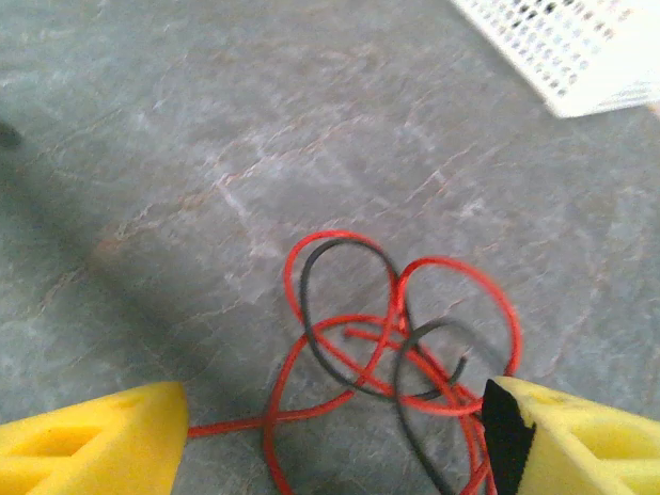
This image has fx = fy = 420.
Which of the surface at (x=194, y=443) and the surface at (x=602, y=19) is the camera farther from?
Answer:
The surface at (x=602, y=19)
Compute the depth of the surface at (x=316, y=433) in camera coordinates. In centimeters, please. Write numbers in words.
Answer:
Sixteen centimetres
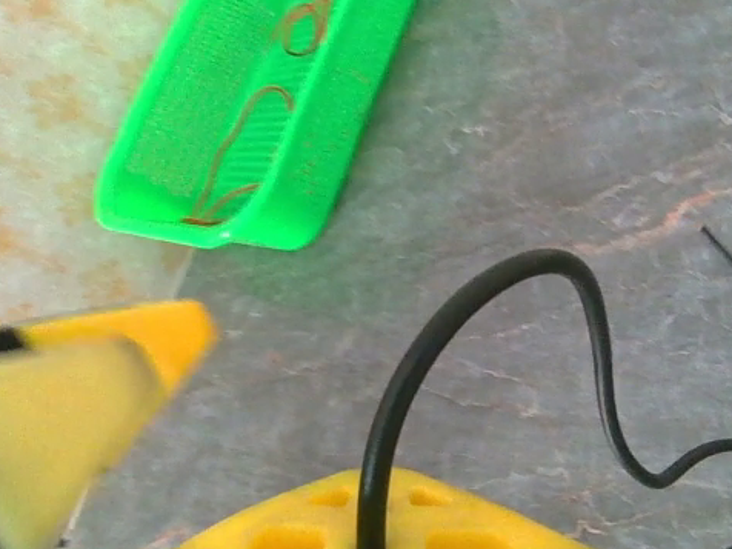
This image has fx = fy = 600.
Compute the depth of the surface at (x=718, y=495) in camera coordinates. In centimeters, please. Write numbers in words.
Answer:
Twenty-eight centimetres
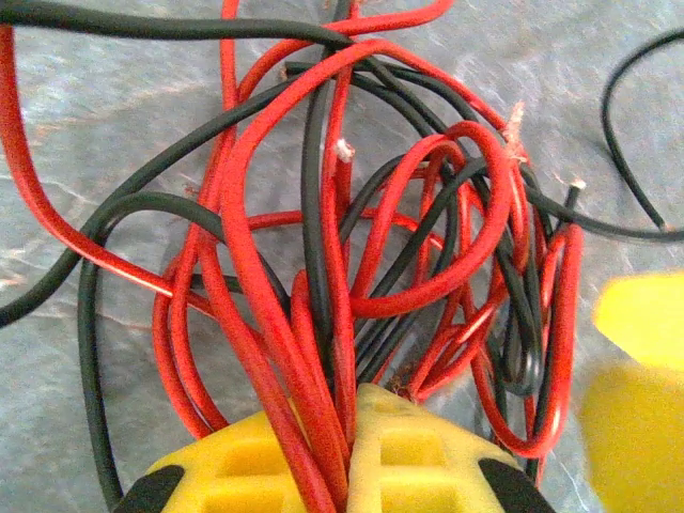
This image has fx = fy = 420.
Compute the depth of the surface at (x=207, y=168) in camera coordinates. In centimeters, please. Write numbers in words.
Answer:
Ten centimetres
